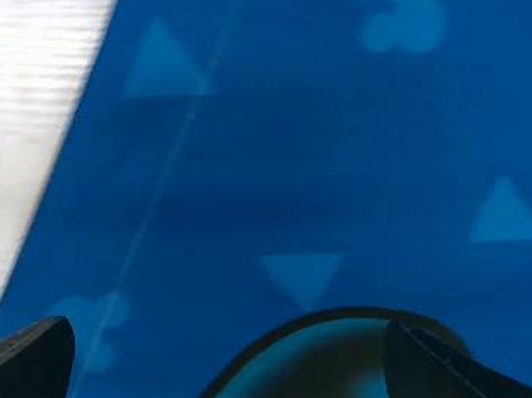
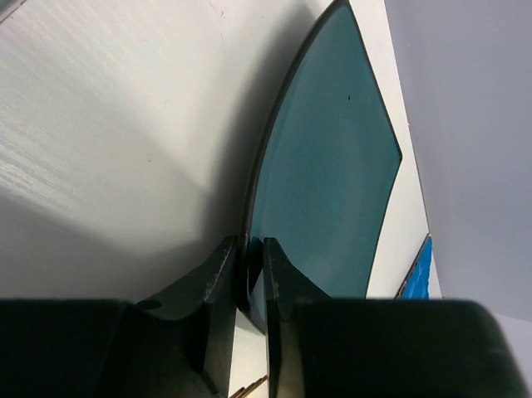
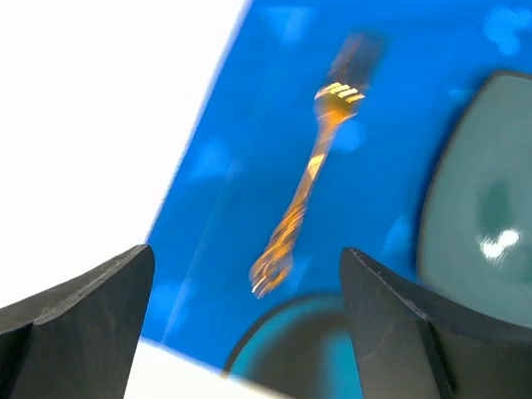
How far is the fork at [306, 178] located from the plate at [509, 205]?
Roughly 16cm.
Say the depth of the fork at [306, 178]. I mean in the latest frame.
About 30cm from the camera.
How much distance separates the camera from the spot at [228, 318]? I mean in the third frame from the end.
Looks like 25cm.
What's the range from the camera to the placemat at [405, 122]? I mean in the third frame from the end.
25cm or so.
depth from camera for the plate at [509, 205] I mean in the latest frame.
About 30cm from the camera.
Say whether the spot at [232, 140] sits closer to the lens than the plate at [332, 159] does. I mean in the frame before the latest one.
yes
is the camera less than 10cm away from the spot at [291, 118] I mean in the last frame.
no
